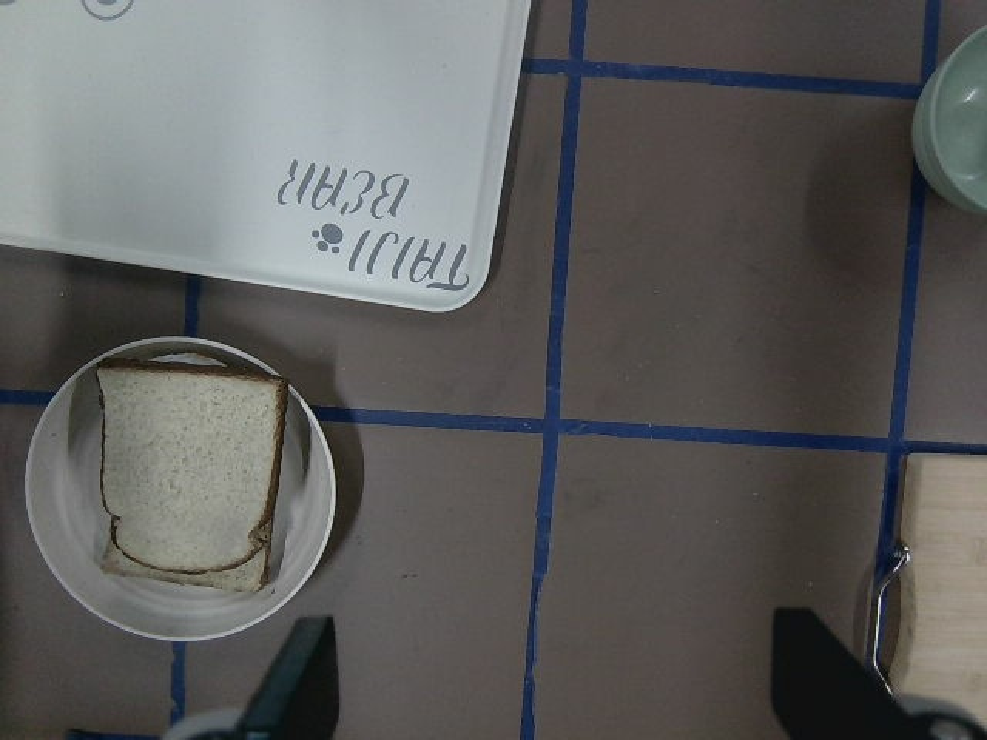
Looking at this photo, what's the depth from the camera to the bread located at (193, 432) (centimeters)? 43.8 centimeters
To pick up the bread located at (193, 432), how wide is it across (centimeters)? 10.5 centimeters
